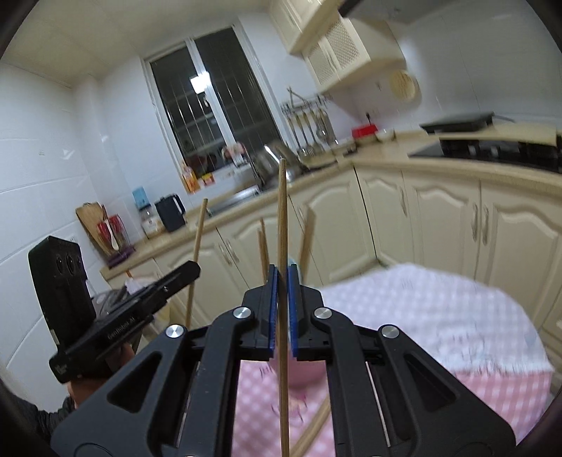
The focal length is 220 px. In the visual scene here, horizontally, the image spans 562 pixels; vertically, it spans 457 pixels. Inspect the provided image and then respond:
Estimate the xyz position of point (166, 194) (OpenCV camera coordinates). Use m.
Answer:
(-0.903, -0.166, 1.508)

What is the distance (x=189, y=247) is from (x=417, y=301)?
1093 mm

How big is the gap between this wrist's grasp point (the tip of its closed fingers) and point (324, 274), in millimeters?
1287

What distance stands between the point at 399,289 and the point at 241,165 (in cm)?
139.5

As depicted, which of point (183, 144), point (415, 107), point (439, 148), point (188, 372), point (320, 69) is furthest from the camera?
point (183, 144)

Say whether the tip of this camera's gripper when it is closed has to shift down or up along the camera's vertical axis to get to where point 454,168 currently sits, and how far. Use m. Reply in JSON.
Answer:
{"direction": "up", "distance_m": 0.196}

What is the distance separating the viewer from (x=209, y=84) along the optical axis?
1.483m

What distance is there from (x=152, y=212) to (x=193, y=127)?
75.0 centimetres

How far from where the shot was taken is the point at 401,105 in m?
1.213

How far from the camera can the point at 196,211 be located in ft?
5.168

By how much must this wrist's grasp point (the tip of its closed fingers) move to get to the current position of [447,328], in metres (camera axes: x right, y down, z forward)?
(0.241, 0.129, 0.089)

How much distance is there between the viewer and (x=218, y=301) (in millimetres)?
1214

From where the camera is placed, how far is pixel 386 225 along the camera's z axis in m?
1.151

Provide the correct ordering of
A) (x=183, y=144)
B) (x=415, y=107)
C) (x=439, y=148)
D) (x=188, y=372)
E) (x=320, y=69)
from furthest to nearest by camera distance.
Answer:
(x=183, y=144) → (x=320, y=69) → (x=415, y=107) → (x=439, y=148) → (x=188, y=372)

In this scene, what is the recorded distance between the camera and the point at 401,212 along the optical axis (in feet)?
3.135

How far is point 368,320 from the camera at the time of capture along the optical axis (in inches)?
12.34

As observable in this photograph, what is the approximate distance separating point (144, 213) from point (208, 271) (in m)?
0.738

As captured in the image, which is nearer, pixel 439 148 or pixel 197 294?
pixel 439 148

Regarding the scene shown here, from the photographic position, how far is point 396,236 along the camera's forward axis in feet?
3.564

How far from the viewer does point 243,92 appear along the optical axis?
1.575 meters

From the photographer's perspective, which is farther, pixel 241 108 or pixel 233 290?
pixel 241 108

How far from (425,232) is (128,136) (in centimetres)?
204.2

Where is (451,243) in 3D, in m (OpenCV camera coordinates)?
(0.680, 0.108, 0.680)

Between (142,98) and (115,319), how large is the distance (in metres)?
1.856

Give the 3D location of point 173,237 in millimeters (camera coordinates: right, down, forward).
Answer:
(-638, 121, 1144)

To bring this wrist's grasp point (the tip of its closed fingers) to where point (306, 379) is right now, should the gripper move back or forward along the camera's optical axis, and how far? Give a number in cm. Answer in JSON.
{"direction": "forward", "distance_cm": 11.2}

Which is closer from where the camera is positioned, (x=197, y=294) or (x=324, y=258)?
(x=197, y=294)
